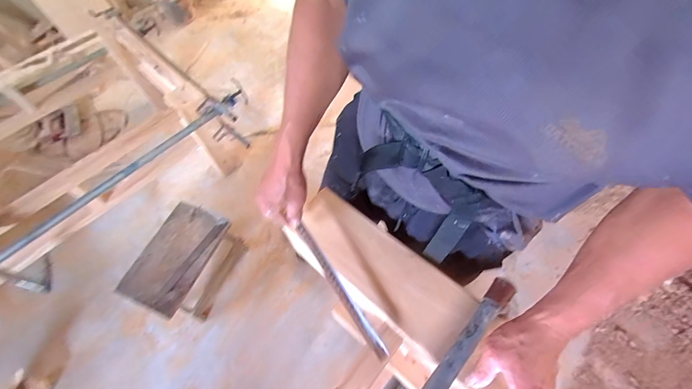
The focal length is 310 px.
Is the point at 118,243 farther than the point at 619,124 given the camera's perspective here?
Yes

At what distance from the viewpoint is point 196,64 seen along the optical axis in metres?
1.822

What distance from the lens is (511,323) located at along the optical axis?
0.378 m

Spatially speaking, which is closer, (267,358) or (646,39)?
(646,39)

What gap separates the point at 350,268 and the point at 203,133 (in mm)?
970

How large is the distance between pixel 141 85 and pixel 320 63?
133.8cm

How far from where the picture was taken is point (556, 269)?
1.243m

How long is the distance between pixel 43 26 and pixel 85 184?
143.1 cm

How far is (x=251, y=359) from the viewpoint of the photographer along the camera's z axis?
1.130 meters

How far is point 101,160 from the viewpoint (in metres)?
1.010

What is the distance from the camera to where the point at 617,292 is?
1.065 feet

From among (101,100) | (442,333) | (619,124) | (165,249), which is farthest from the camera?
(101,100)

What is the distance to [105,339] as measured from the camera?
3.842 feet

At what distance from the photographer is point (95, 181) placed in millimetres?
1030

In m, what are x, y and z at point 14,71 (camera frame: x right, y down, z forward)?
(-1.222, -0.452, 1.149)

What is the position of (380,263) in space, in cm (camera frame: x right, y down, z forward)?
(5.7, 11.6, 52.3)

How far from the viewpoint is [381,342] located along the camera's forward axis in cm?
44.1

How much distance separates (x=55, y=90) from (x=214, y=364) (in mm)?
1437

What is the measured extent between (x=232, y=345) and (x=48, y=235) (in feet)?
2.323

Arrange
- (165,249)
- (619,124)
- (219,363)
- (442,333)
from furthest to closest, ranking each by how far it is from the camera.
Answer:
(219,363)
(165,249)
(442,333)
(619,124)

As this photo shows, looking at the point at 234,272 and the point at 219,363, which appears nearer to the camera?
the point at 219,363

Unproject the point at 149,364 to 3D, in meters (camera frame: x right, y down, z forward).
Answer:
(-0.707, 0.613, 1.121)

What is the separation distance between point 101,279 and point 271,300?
25.91 inches
